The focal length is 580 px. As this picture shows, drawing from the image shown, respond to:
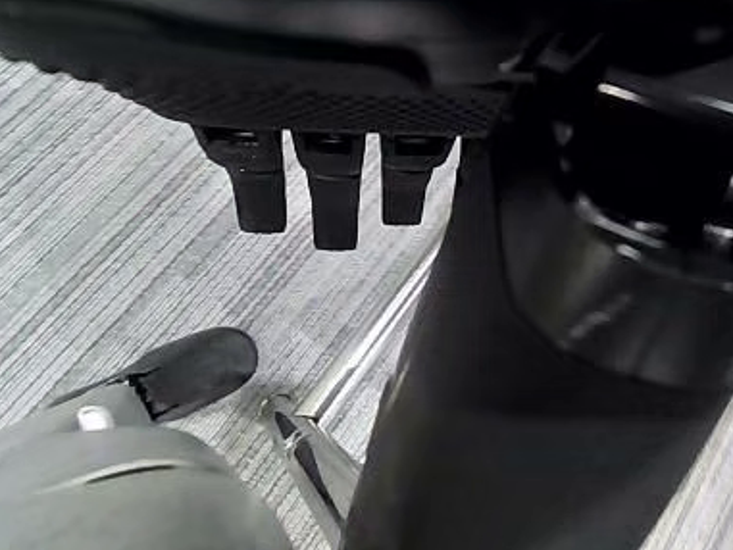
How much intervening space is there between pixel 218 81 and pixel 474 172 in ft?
0.111

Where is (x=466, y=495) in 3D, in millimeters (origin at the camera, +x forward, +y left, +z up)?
(80, -14, -30)

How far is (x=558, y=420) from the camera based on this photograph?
0.231 ft

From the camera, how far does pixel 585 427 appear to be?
69 millimetres

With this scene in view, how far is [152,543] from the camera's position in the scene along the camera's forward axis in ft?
0.510

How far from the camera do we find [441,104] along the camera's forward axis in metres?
0.072

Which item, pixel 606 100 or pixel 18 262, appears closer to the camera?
pixel 606 100

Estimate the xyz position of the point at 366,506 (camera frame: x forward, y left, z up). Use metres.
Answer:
(0.097, 0.000, -0.037)

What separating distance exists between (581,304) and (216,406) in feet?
1.964

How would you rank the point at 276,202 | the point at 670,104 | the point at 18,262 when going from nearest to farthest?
the point at 670,104
the point at 276,202
the point at 18,262

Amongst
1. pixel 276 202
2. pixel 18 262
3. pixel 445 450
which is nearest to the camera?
pixel 445 450

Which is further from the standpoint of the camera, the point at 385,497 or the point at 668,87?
the point at 385,497

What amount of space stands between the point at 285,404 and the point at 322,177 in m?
0.525

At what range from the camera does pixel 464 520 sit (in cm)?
8.0

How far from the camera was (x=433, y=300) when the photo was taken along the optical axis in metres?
0.085

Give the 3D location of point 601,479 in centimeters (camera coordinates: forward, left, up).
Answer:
(7.1, -2.9, -2.5)

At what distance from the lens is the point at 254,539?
171mm

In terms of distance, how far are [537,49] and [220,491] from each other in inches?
6.55

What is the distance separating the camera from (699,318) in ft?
0.197

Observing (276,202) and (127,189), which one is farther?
(127,189)

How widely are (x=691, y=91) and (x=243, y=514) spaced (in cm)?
16.6

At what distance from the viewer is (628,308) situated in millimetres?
62

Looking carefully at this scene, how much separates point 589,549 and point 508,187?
4.7cm
